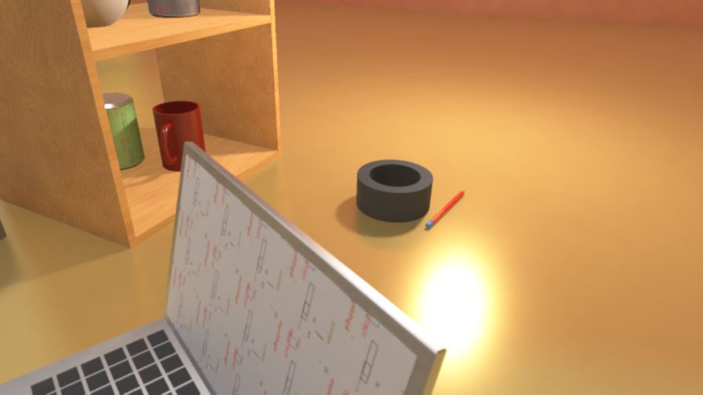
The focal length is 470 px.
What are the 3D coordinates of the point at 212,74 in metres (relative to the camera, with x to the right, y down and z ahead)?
(-0.250, -0.221, 0.845)

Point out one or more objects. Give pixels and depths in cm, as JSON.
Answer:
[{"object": "mug", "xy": [177, 130], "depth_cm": 73.5}, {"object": "pen", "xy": [444, 209], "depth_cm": 68.8}]

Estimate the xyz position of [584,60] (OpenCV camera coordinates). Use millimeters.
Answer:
(813, -478, 1644)

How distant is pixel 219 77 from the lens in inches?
33.09

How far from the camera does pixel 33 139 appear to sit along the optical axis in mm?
586

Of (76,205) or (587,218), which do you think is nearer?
(76,205)

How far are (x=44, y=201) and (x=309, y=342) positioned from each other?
21.17 inches

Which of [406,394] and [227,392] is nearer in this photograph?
[406,394]

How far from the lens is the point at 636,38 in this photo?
208.8cm

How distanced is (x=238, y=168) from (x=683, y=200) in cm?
72.1

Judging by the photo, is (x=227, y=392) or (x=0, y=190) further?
(x=0, y=190)

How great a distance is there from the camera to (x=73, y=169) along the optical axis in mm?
576

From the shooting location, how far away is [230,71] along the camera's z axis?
2.704 feet

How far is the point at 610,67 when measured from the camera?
156.8cm

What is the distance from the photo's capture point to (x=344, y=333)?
0.257m

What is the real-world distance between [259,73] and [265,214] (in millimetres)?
540

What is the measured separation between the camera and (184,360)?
42.5 cm
